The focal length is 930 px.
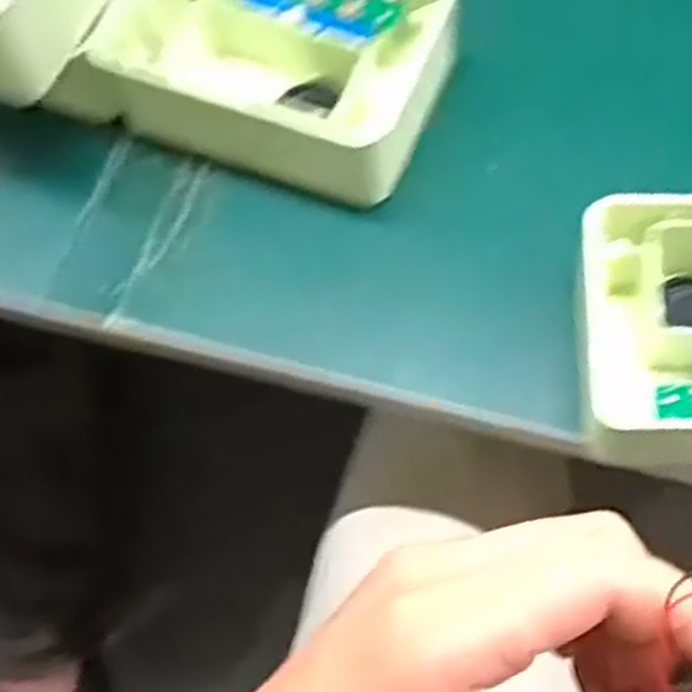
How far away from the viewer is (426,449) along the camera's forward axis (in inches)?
20.15

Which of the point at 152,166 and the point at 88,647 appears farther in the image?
the point at 88,647

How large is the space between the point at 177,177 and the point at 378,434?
0.17 m

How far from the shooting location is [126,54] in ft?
1.49

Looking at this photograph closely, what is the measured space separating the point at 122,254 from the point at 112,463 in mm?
515

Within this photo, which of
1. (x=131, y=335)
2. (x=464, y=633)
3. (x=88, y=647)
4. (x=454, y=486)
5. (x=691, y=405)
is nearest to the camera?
(x=464, y=633)

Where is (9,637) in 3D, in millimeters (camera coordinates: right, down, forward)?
(-302, 265, 850)

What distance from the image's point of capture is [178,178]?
476 millimetres

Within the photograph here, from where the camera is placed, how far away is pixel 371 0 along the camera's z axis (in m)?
0.47

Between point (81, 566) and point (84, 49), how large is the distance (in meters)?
0.67

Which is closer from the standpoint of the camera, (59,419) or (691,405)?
(691,405)

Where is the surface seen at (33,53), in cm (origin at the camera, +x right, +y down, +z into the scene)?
(-12.9, -12.1, 42.6)

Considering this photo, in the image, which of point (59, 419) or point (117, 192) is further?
point (59, 419)

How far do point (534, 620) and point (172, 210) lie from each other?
33.0 centimetres

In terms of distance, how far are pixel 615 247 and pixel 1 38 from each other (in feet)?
0.87

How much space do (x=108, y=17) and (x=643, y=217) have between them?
0.26 metres

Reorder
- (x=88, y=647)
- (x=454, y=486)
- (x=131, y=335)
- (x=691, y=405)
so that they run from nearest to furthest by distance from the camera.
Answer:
1. (x=691, y=405)
2. (x=131, y=335)
3. (x=454, y=486)
4. (x=88, y=647)

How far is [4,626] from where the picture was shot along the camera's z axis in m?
0.84

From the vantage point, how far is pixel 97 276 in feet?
1.51

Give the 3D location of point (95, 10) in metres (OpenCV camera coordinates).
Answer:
(-0.111, -0.149, 0.457)

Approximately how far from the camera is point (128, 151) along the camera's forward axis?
0.48 metres

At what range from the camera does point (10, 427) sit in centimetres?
85.2

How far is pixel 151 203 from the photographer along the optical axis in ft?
1.55
